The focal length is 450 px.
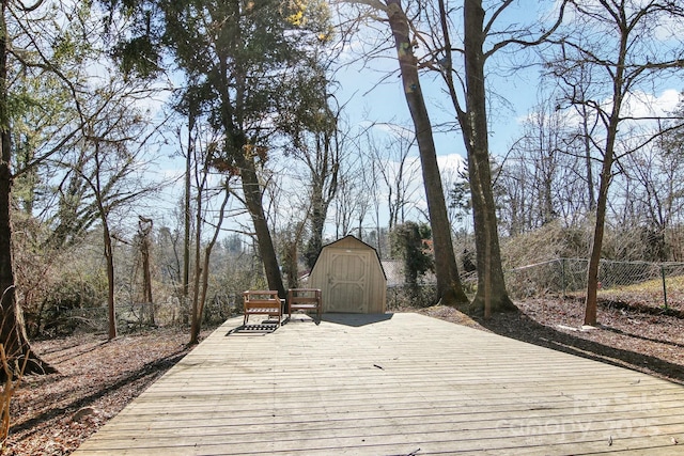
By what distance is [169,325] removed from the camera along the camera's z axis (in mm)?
13477

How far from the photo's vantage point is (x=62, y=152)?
1166 centimetres

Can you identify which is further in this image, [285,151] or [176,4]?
[285,151]

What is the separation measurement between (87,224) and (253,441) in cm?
1603

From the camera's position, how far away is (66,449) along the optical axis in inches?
137

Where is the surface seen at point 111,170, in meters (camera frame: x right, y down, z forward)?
(-7.16, -1.79, 13.91)

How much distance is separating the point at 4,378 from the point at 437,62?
33.1 ft

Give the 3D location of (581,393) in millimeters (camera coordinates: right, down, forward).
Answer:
(2067, 1427, 3855)

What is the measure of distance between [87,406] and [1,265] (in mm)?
3115

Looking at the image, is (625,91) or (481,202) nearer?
(625,91)

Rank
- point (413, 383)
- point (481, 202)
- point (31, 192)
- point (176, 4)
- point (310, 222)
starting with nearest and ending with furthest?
point (413, 383) < point (176, 4) < point (481, 202) < point (31, 192) < point (310, 222)

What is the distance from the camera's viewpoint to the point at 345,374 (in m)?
4.55

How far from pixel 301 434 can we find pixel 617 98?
26.4 feet

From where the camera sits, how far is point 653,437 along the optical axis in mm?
2887

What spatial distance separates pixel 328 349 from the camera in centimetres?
601

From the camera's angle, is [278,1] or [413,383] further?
[278,1]

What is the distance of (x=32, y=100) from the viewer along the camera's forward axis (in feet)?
18.3

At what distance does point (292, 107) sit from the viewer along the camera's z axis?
11953mm

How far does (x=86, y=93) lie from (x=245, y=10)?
5.60m

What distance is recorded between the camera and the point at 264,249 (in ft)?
44.9

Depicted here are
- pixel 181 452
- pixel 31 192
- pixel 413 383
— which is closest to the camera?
pixel 181 452

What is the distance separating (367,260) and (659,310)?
21.6 feet

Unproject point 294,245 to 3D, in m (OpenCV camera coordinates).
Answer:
(-1.87, 0.67, 17.64)
